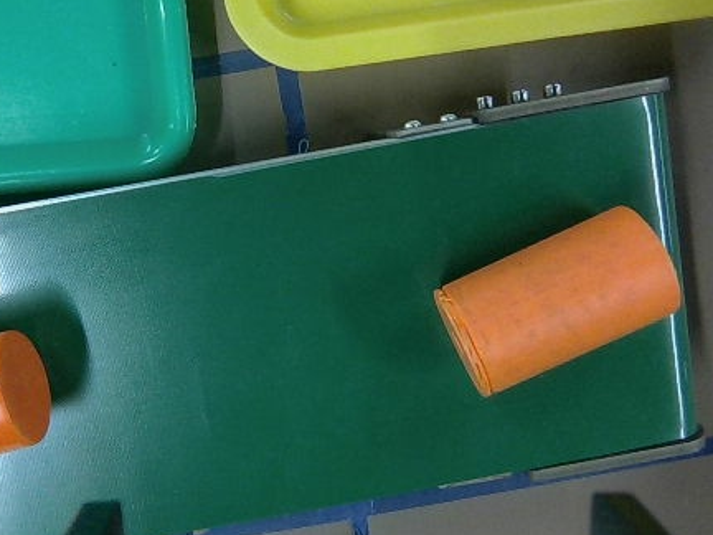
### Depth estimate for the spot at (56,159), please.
About 34.5 cm.

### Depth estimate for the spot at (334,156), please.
About 30.5 cm.

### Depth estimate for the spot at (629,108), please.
About 31.5 cm.

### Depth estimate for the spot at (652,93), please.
About 31.5 cm.

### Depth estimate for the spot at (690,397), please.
About 34.3 cm.

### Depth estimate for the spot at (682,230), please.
About 40.1 cm.

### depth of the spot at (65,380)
About 31.2 cm.

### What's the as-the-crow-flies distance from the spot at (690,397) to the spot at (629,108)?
About 12.7 cm.

